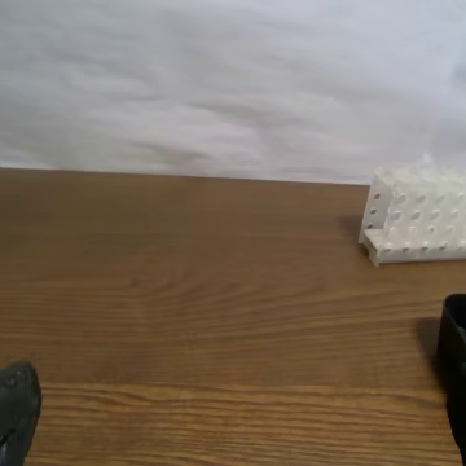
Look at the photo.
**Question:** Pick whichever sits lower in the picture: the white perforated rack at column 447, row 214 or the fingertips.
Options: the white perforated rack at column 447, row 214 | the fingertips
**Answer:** the fingertips

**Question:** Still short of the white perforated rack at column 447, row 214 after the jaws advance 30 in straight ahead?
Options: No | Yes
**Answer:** No

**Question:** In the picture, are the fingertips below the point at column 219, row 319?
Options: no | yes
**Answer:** yes

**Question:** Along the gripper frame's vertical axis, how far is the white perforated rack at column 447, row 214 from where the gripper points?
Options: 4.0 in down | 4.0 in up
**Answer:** 4.0 in down

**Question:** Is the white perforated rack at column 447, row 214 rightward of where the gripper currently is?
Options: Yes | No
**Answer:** Yes

